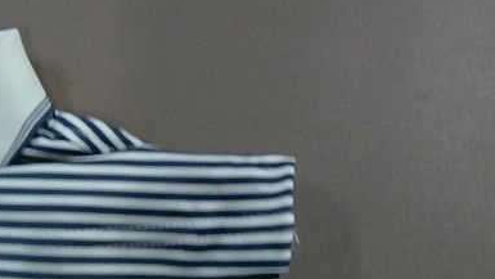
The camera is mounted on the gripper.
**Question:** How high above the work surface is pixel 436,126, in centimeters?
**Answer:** about 0.0 centimeters

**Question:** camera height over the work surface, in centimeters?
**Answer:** about 22.9 centimeters

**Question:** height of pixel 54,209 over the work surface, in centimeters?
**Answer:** about 1.5 centimeters

